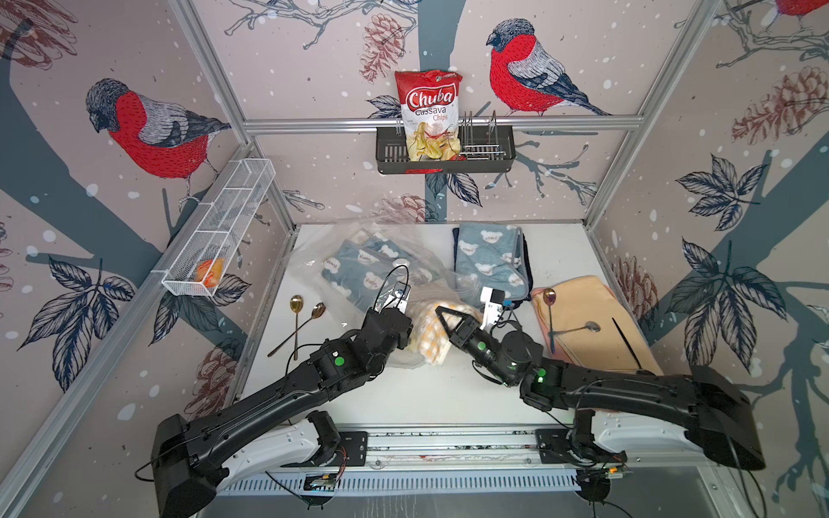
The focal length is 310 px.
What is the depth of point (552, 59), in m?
0.851
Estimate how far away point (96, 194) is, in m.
0.552
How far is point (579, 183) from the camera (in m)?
1.178
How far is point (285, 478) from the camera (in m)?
0.716
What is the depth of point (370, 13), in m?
0.771
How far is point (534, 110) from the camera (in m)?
0.967
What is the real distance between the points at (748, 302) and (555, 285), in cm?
44.7
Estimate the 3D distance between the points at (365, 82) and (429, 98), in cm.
20.2
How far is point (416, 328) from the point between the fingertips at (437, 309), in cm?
6.2
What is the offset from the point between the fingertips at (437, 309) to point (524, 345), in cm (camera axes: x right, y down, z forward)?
14.1, 3.2, -15.3
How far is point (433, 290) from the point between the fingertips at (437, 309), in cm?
26.1
